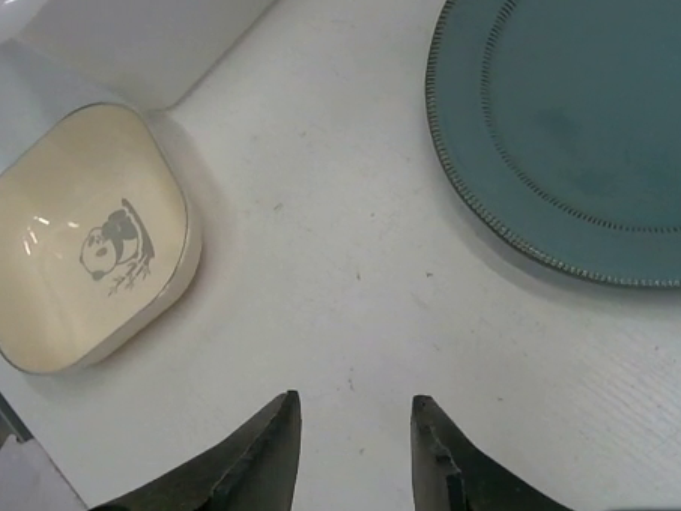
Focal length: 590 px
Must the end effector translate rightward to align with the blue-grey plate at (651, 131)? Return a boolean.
True
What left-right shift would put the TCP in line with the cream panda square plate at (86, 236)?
181 millimetres to the left.
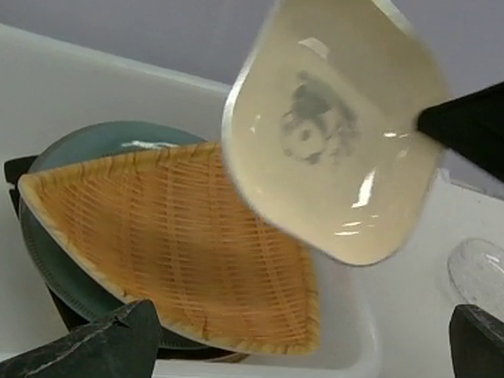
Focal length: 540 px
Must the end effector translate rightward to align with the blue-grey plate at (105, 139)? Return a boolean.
False
